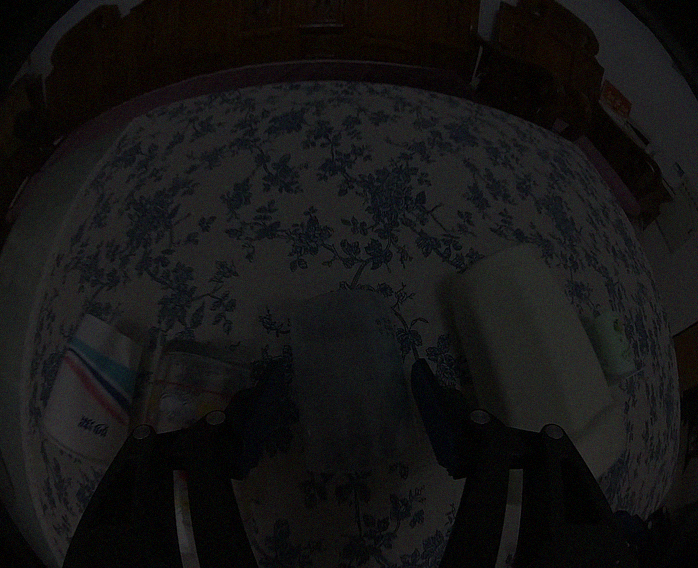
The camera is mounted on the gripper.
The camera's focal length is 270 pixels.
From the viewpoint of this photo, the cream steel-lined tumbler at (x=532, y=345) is 11 cm away.
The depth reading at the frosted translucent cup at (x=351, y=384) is 11 cm.
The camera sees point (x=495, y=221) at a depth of 23 cm.
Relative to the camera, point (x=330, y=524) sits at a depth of 12 cm.
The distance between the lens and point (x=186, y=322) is 16 cm.
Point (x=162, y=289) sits 17 cm from the camera.
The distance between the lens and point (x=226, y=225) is 20 cm.
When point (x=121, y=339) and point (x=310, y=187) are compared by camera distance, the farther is point (x=310, y=187).
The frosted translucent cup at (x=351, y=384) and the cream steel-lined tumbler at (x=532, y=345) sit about 9 cm from each other.
